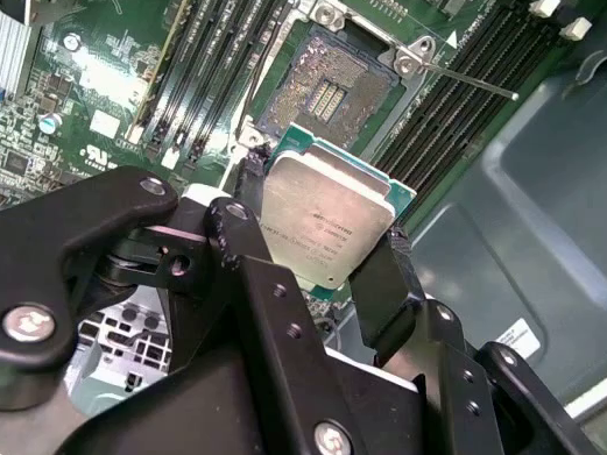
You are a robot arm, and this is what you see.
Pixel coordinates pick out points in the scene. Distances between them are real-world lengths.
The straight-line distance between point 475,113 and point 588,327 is 13 cm.
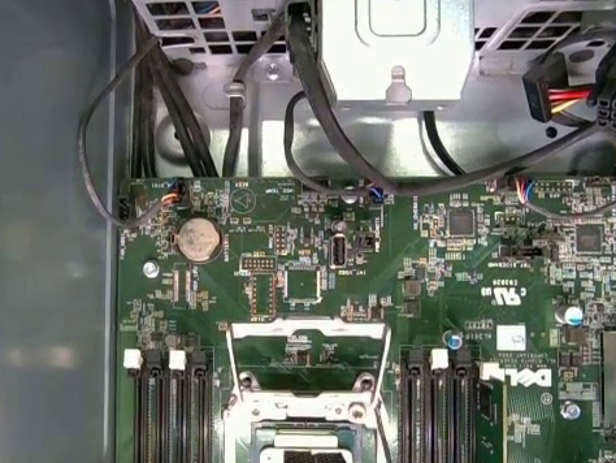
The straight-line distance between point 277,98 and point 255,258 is 8 cm.
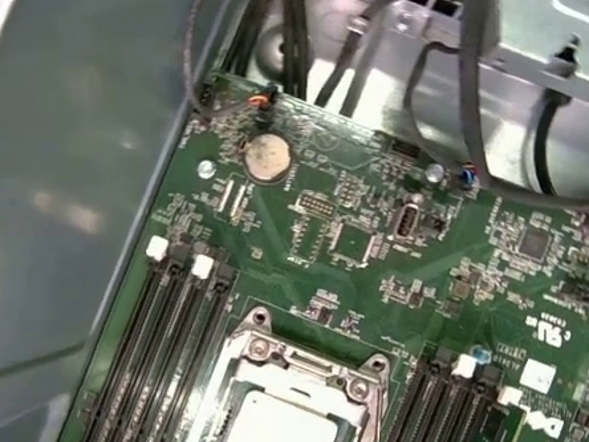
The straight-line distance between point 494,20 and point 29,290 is 16 cm.
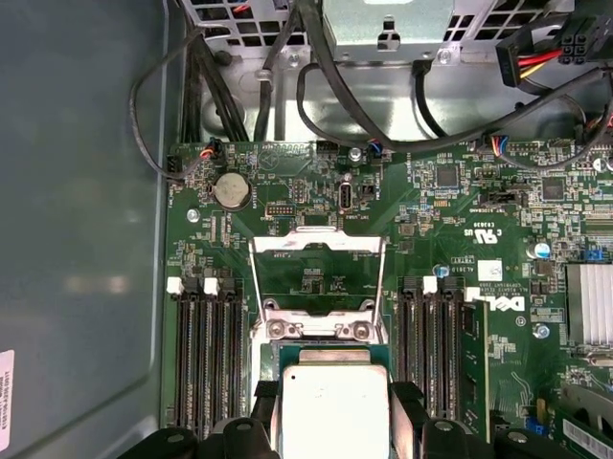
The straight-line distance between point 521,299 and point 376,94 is 15 cm.
